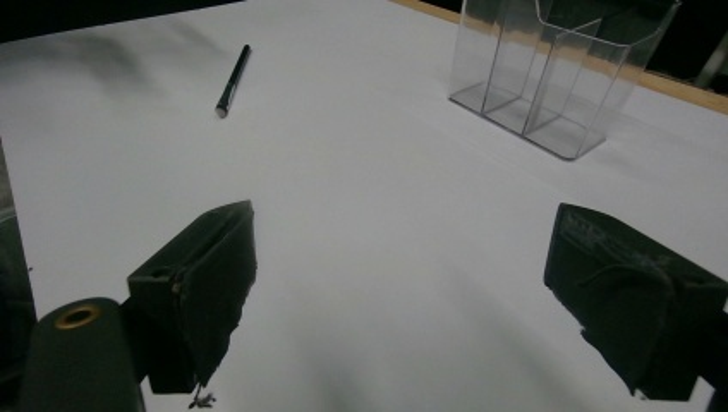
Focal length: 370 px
Q1. How much distance separates the camera from the surface at 100,167?
A1. 27.0 centimetres

Q2. Report the depth value at the surface at 230,105.
A2. 33.5 centimetres

Q3. Is distance camera to the surface at 213,256 smaller than 4 centimetres?
A3. Nope

Q4. Tell me: the surface at 467,74 or the surface at 62,33, which is nearer the camera?
A4. The surface at 467,74

Q5. Can you tell how far the surface at 60,42 is from the camera?
A5. 44.6 centimetres

Q6. I want to know how far the surface at 60,42 is from the surface at 467,74.
A6. 47.8 centimetres

Q7. Find the real distance, not the image one, between the surface at 186,52 and the surface at 213,256.
A7. 43.3 centimetres

